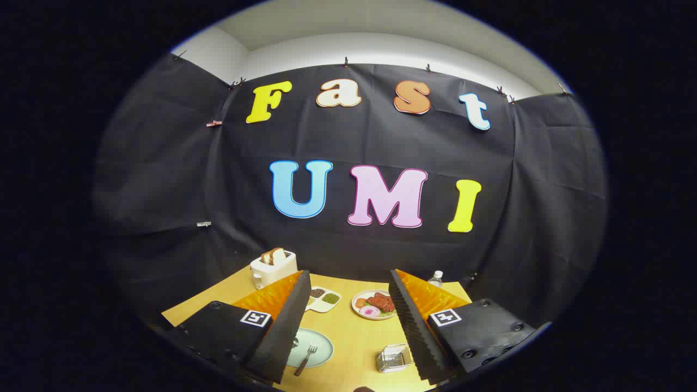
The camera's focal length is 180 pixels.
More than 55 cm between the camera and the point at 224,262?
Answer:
Yes.
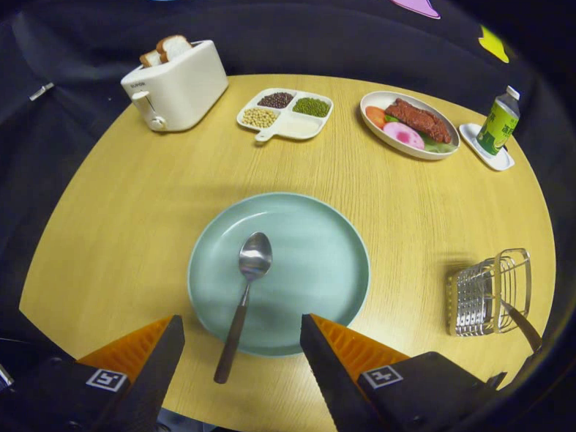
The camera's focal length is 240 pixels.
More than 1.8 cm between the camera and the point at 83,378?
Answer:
Yes.
